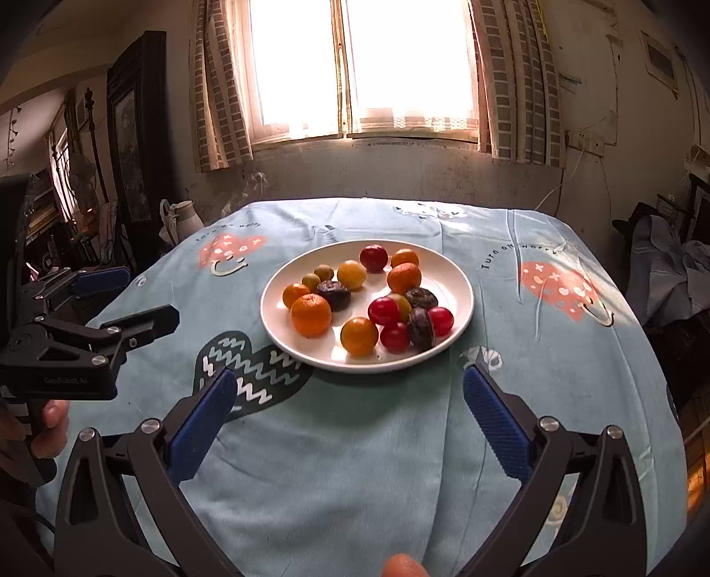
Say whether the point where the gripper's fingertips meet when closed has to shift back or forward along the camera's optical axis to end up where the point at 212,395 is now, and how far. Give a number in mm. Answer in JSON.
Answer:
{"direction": "back", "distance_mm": 44}

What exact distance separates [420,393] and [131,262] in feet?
7.363

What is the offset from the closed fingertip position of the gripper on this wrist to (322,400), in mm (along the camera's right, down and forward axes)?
(-28, 67, 110)

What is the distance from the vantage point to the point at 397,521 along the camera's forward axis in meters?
0.133

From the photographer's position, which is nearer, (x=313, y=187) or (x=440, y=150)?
(x=440, y=150)

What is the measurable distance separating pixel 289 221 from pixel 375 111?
2.318ft

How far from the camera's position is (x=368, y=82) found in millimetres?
867

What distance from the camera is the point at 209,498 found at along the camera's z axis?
0.153 m

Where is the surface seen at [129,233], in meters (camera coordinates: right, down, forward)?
(-1.622, -0.406, 1.470)

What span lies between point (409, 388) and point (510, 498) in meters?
0.137

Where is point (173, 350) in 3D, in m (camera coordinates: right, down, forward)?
(-0.233, 0.080, 0.296)

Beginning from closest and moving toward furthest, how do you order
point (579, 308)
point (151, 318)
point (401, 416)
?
1. point (151, 318)
2. point (401, 416)
3. point (579, 308)

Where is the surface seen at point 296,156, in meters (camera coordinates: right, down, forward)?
(-0.252, -0.602, 1.121)

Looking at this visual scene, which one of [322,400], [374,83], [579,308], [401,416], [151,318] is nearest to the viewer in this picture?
[151,318]

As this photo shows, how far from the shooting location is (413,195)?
108.4 centimetres

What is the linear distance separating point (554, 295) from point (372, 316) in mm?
254

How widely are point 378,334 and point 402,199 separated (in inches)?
38.06

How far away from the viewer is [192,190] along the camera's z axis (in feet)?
4.527

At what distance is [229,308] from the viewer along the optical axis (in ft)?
1.188

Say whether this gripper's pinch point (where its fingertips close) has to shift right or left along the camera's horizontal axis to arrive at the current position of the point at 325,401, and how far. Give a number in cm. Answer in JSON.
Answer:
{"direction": "left", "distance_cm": 2.5}

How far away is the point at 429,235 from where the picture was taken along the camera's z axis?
454 mm

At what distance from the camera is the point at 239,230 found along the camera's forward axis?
1.894 feet

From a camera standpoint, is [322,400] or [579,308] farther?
[579,308]

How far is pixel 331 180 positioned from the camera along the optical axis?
114.7 cm

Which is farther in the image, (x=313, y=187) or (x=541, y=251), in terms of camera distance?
(x=313, y=187)

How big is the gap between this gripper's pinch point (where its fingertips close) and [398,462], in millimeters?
109

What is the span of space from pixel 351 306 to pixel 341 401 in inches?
5.22
